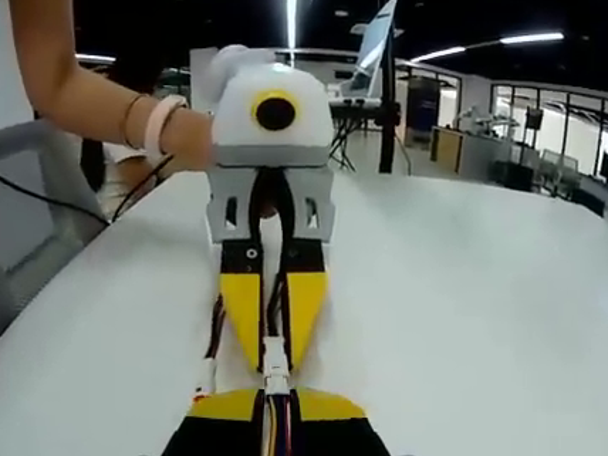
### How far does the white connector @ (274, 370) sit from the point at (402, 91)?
6032 mm

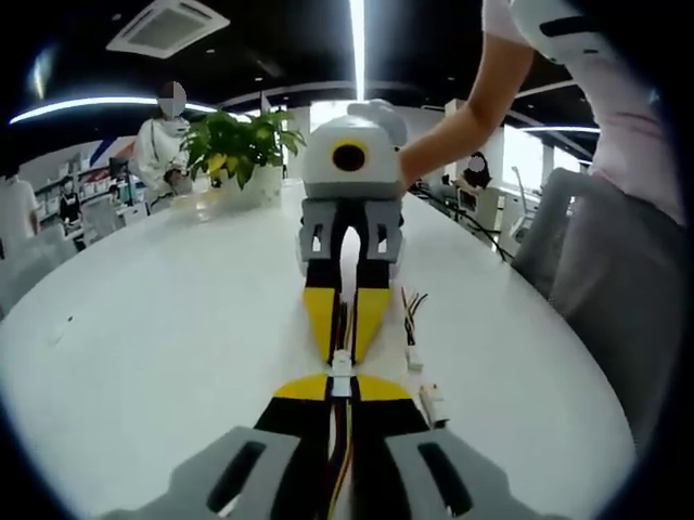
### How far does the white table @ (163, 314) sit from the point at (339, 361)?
181 mm

